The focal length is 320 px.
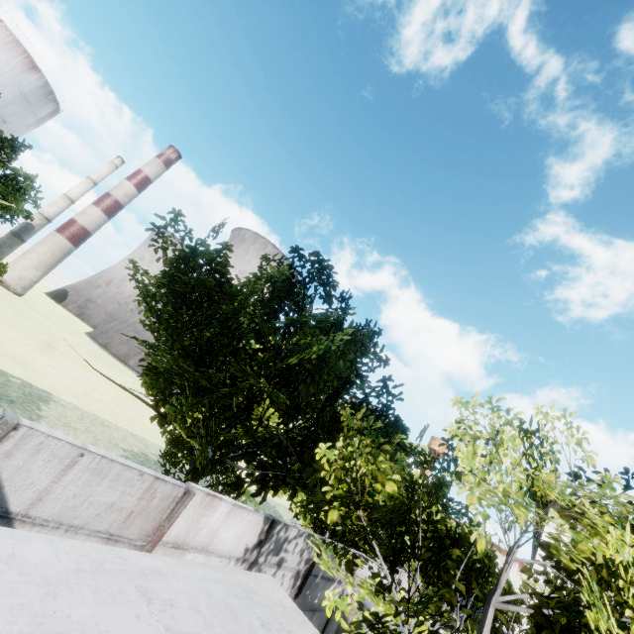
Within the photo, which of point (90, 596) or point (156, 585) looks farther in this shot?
point (156, 585)

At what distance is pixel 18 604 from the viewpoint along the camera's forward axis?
1.98m

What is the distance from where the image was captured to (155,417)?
27.9 ft

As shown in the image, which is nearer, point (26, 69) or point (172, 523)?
point (172, 523)

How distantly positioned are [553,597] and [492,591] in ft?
3.34

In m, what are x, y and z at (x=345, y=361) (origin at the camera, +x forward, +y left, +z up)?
(8.57, -0.76, -1.19)

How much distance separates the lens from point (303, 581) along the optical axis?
8805mm

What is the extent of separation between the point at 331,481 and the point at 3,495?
4.16 metres

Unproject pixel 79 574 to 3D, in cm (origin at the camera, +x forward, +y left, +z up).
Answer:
(252, 188, -204)

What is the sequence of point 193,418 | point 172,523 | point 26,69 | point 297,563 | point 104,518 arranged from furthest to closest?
1. point 26,69
2. point 297,563
3. point 193,418
4. point 172,523
5. point 104,518

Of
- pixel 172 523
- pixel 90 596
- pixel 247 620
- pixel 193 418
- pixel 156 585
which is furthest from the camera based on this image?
pixel 193 418

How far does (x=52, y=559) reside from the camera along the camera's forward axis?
2471 millimetres

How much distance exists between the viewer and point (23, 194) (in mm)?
10023

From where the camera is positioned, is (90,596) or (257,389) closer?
(90,596)

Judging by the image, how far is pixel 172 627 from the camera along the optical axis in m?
2.65

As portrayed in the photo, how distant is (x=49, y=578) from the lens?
2299mm

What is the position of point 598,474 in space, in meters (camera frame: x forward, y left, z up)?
(4.86, -4.32, -2.40)

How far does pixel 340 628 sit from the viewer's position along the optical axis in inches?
273

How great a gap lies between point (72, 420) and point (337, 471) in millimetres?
18310

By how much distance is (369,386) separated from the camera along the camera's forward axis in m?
9.99

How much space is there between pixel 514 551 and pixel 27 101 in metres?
95.5

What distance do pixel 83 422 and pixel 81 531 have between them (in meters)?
17.2

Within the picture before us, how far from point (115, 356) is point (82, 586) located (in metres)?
70.8
